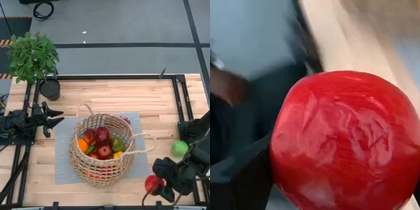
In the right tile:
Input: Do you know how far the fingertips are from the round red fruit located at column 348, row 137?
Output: The fingertips are 0.038 m from the round red fruit located at column 348, row 137.
